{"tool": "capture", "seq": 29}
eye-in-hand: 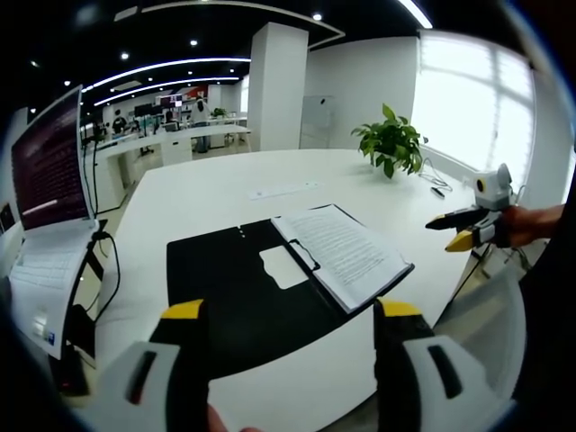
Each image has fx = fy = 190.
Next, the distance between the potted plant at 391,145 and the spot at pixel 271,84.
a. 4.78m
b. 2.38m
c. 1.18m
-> b
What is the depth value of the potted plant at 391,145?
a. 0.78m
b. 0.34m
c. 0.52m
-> a
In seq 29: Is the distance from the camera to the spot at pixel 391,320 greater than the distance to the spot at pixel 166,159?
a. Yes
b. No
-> b
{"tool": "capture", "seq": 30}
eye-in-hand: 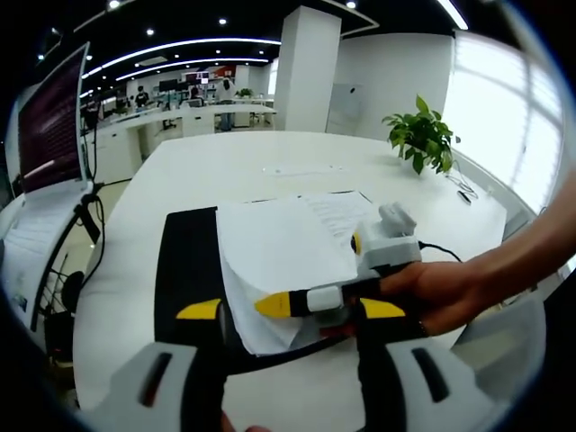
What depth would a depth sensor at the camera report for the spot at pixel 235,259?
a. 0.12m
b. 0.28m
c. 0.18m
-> b
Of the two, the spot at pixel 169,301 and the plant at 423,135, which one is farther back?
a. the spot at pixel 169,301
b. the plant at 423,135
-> b
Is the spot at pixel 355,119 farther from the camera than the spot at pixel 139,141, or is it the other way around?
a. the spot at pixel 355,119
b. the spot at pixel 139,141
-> a
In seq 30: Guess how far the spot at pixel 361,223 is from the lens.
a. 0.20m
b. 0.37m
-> a
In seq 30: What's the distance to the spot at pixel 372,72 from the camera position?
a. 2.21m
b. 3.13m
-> a
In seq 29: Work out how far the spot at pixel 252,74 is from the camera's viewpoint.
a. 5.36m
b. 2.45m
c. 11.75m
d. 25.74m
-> b
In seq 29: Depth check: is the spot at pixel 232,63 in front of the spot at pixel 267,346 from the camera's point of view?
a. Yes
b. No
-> b
